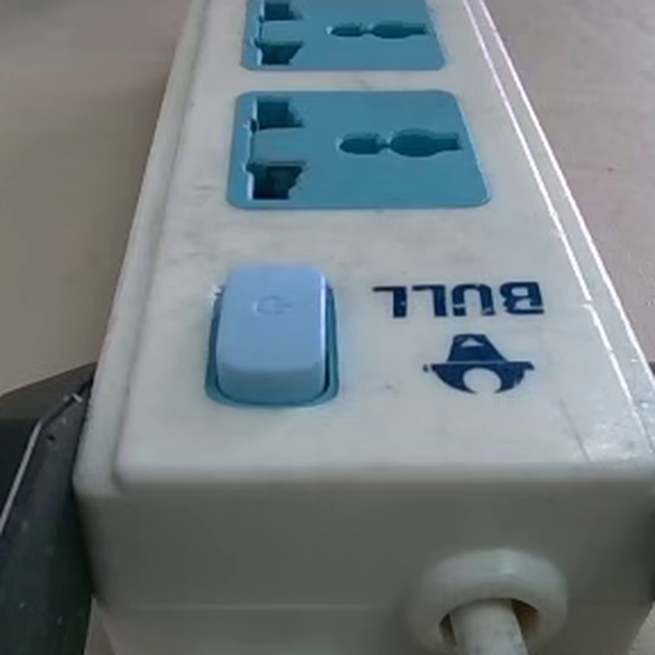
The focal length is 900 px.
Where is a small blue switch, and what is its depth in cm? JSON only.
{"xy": [271, 335], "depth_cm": 8.8}
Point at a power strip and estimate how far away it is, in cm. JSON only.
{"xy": [378, 415], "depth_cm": 8.4}
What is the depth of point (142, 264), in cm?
10.4
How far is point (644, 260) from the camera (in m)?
0.154
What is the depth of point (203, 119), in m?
0.129
